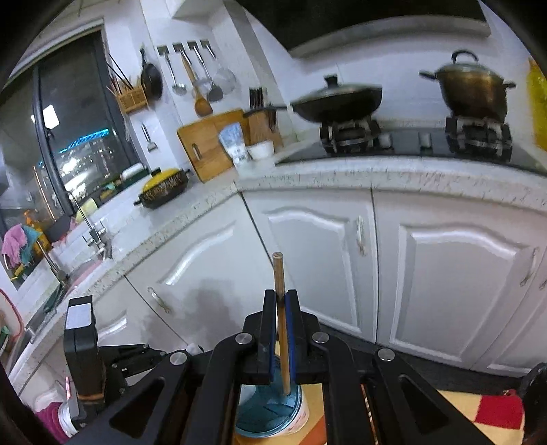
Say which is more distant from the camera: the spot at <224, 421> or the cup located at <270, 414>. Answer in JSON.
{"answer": "cup located at <270, 414>"}
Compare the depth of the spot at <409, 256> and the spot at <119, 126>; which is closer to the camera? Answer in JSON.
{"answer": "spot at <409, 256>"}
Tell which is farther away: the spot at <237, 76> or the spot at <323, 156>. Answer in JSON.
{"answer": "spot at <237, 76>"}
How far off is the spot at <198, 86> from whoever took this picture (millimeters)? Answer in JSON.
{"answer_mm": 750}
